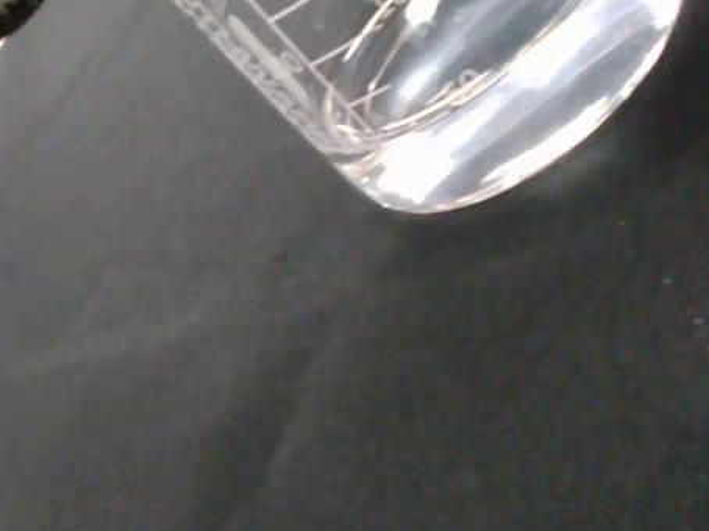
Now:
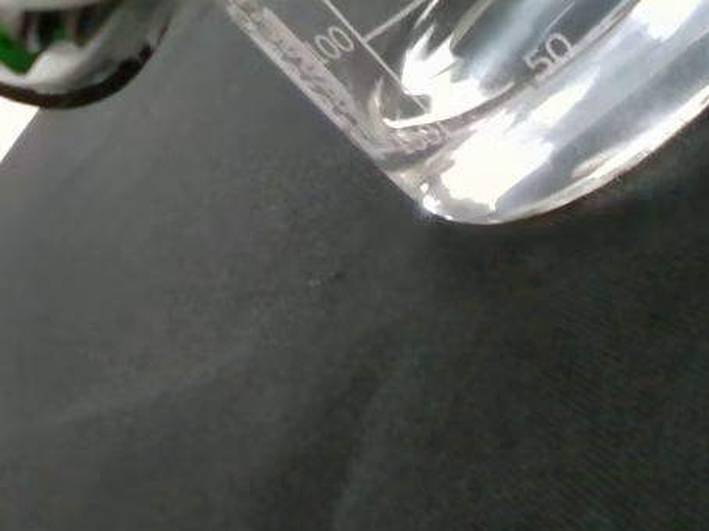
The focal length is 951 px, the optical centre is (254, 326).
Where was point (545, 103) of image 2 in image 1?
[458, 123]
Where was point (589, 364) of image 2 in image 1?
[474, 353]
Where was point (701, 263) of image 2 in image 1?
[565, 275]
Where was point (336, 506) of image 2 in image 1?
[271, 459]
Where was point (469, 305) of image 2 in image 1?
[388, 293]
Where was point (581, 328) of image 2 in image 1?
[471, 322]
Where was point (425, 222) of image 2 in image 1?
[363, 209]
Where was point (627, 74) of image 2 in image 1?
[521, 108]
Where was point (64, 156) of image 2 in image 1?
[31, 102]
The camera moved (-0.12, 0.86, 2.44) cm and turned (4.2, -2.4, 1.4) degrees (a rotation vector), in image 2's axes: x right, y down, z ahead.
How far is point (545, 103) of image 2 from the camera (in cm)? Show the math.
In image 1: (458, 123)
Lens distortion: small
With the camera's turn undone = (458, 123) rotated by (-4.2, 2.4, -1.4) degrees = (493, 188)
Shift in y = 188 − 103 = 85 px
Pixels from centre = 188 − 326 = -138 px
Depth = (focal length × move down − pixels from centre × move ahead) / shift = (951 × 0.86 − (-138) × 2.44) / 85 = (817.86 − (-336.72)) / 85 = 1154.58 / 85 = 13.6 cm
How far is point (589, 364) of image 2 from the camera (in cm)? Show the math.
In image 1: (474, 353)
Lens distortion: small
With the camera's turn undone = (474, 353) rotated by (-4.2, 2.4, -1.4) degrees = (519, 418)
Shift in x = 519 − 589 = -70 px
Pixels from centre = 519 − 254 = 265 px
Depth = (focal length × move right − pixels from centre × move ahead) / shift = (951 × (-0.12) − 265 × 2.44) / (-70) = (-114.12 − 646.6) / (-70) = -760.72 / (-70) = 10.9 cm
